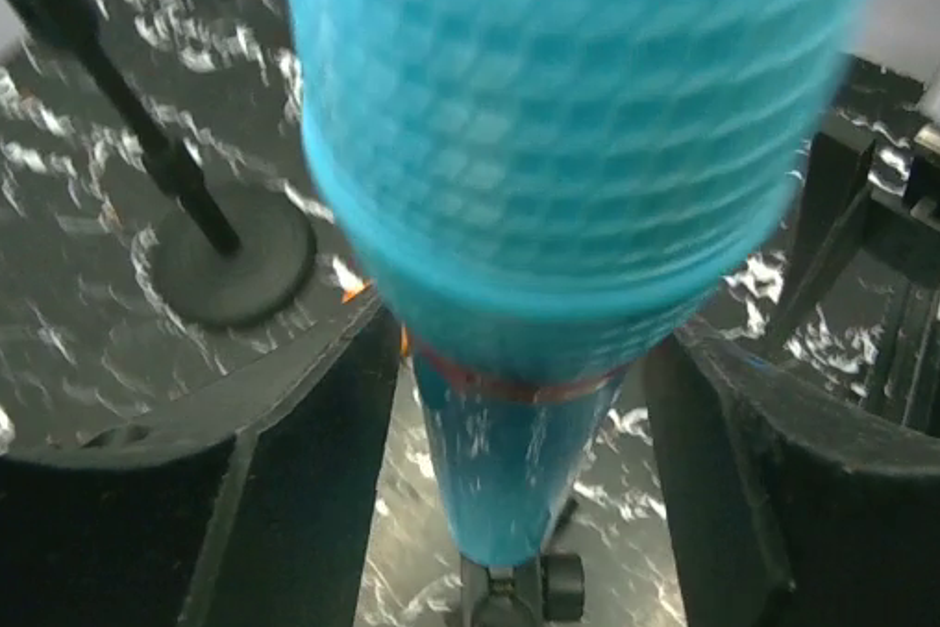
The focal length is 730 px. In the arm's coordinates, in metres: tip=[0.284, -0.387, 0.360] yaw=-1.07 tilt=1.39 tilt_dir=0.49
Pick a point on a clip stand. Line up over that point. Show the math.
Clip stand: at (234, 254)
Spot straight below the gripper: (483, 513)
Offset right in the picture ~ -0.176 m
Offset up in the picture ~ 0.158 m
Picture right, in the arm's axes = (cos(yaw), sin(yaw)) = (cos(-1.07), sin(-1.07)) = (0.480, -0.877)
Picture up, in the arm's axes = (-sin(yaw), cos(yaw)) = (0.877, 0.480)
Move = offset right * picture right + offset up * picture up = -0.176 * (0.480, -0.877) + 0.158 * (0.877, 0.480) = (0.054, 0.230) m
Goal = tip + move = (0.284, -0.387) + (0.054, 0.230) = (0.338, -0.157) m
Distance to move = sqrt(0.054**2 + 0.230**2) = 0.236 m
Lined up before moving (within 0.02 m)? 0.236 >= 0.02, so no
